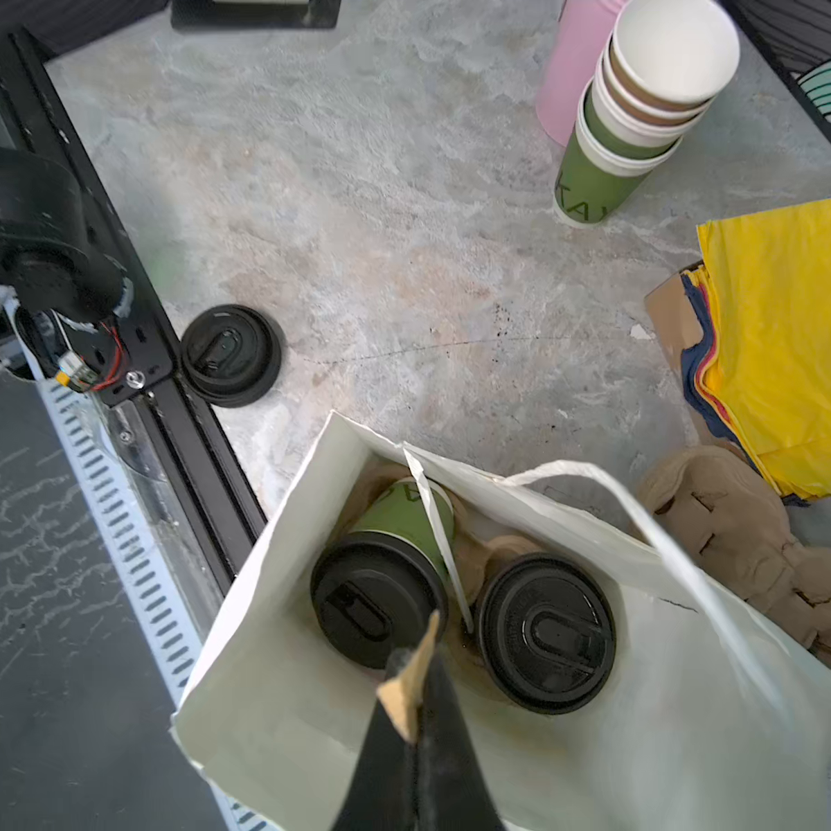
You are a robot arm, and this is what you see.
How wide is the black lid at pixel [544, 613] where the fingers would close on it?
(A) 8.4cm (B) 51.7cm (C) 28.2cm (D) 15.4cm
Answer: (A) 8.4cm
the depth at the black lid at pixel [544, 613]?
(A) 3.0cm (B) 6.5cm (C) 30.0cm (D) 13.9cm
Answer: (C) 30.0cm
